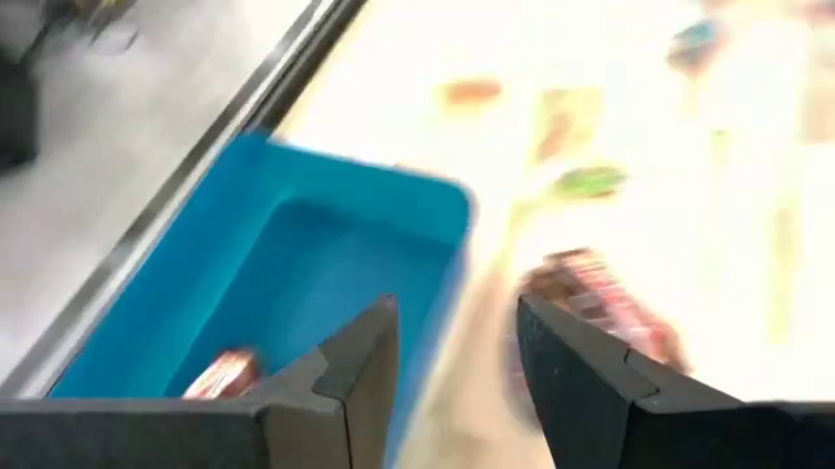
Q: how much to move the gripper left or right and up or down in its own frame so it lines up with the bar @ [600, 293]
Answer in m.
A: right 0.093 metres, down 0.058 metres
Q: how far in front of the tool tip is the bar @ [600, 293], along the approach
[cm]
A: 12.2 centimetres
